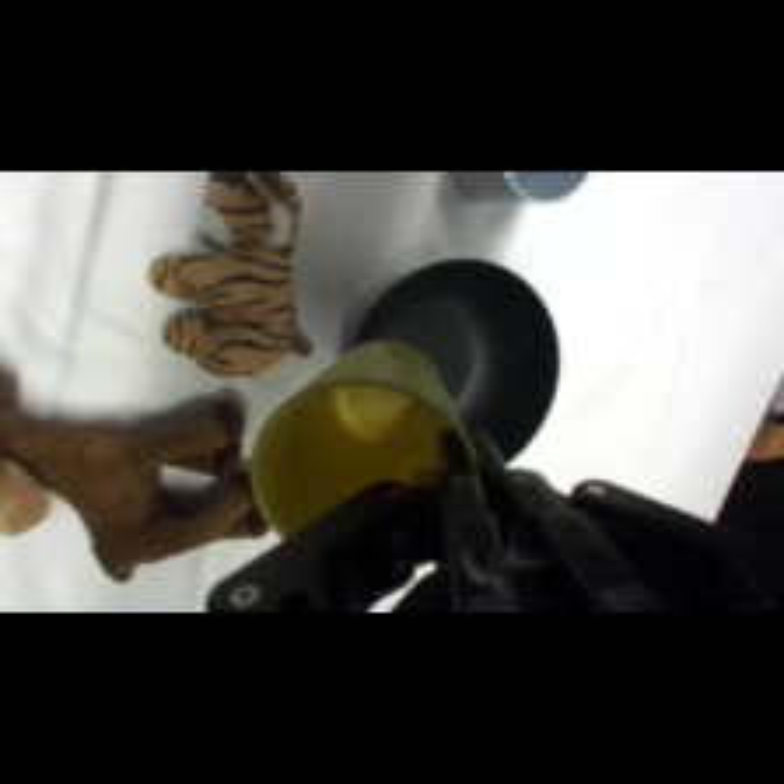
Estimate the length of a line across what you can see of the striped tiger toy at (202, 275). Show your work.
Actual size ≈ 9.3 cm
Endpoints: (152, 279), (291, 269)
Size in the image = √((291 − 152)² + (279 − 269)²) = 139 px
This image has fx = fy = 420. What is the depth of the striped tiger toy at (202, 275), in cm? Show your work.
Distance from the camera = focal length × actual size ÷ size in the image = 420 × 9.3 ÷ 139 = 28.1 cm
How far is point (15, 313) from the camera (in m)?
0.274
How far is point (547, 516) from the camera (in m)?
0.094
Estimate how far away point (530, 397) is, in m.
0.366
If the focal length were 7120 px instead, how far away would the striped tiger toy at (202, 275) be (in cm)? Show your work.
Distance from the camera = focal length × actual size ÷ size in the image = 7120 × 9.3 ÷ 139 = 476.4 cm
